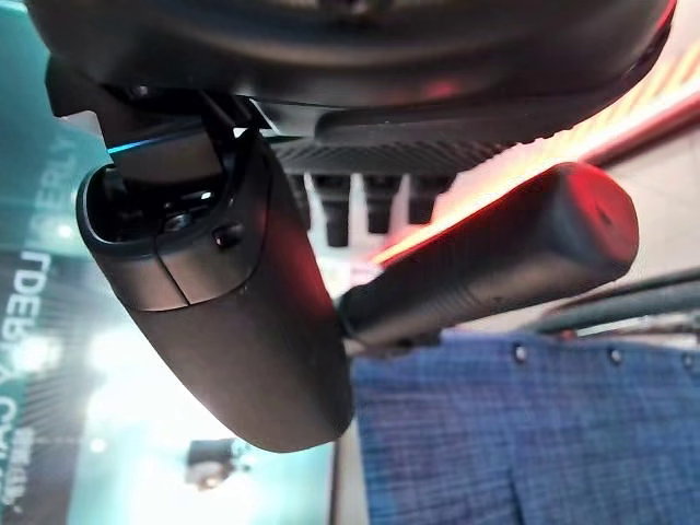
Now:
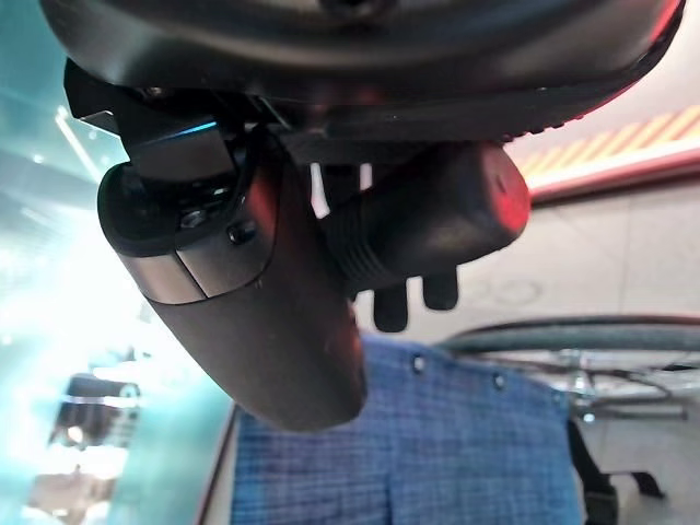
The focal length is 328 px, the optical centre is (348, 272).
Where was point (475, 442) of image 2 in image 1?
[598, 425]
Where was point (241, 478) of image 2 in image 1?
[372, 488]
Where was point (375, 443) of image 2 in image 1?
[490, 440]
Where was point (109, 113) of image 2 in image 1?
on the gripper
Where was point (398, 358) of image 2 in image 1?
[497, 350]
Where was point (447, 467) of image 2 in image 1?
[573, 455]
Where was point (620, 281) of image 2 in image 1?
out of view
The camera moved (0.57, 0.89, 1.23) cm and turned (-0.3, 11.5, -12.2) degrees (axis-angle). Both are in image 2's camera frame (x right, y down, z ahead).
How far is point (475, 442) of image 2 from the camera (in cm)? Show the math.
Same point in image 1: (598, 425)
Lens distortion: small
Corrected for the turn = (598, 425) rotated by (0.3, -11.5, 12.2) degrees = (475, 444)
Disparity in y = 444 − 442 = 2 px, too small to triangulate
Depth ≈ 26.1 cm
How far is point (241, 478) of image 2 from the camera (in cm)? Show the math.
Same point in image 1: (372, 488)
Lens distortion: small
Corrected for the turn = (372, 488) rotated by (0.3, -11.5, 12.2) degrees = (259, 483)
Disparity in x = 259 − 241 = 18 px
Pixels from centre = 259 − 348 = -89 px
Depth = (focal length × move right − pixels from centre × move ahead) / disparity = (328 × 0.57 − (-89) × 1.23) / 18 = (186.96 − (-109.47)) / 18 = 296.43 / 18 = 16.5 cm
